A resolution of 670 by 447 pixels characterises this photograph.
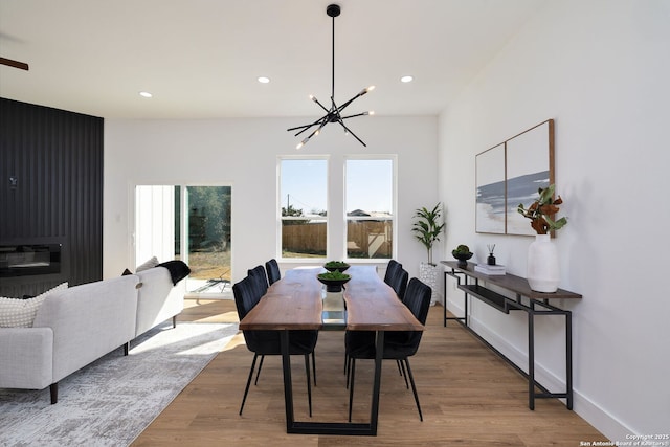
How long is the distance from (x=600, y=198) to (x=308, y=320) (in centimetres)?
197

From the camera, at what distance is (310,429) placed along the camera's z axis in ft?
5.94

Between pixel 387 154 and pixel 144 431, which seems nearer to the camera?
pixel 144 431

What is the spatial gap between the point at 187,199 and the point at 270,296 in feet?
11.5

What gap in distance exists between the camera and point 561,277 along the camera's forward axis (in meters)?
2.10

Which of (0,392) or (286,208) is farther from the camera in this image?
(286,208)

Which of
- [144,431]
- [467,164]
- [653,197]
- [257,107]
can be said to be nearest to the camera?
[653,197]

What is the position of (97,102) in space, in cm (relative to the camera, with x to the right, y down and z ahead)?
(-344, -176, 417)

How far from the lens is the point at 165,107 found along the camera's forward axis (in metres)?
4.36

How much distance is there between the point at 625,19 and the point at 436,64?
1727 mm

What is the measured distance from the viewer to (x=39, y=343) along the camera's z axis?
1.98 metres

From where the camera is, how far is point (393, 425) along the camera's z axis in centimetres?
187

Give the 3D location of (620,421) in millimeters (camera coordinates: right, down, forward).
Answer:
(1678, 1164, 1691)

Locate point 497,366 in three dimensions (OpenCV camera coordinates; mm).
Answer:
(1497, 1319, 2645)

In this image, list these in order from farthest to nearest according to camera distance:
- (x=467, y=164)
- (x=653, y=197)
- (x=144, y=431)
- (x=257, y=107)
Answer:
(x=257, y=107)
(x=467, y=164)
(x=144, y=431)
(x=653, y=197)

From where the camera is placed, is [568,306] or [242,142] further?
[242,142]

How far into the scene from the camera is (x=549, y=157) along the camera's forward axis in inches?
86.7

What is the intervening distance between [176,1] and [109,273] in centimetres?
454

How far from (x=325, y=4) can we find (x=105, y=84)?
10.3ft

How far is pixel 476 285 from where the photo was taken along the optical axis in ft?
10.1

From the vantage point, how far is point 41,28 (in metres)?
2.58

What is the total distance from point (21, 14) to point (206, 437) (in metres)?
3.62

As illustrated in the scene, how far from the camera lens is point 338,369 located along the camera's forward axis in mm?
2604
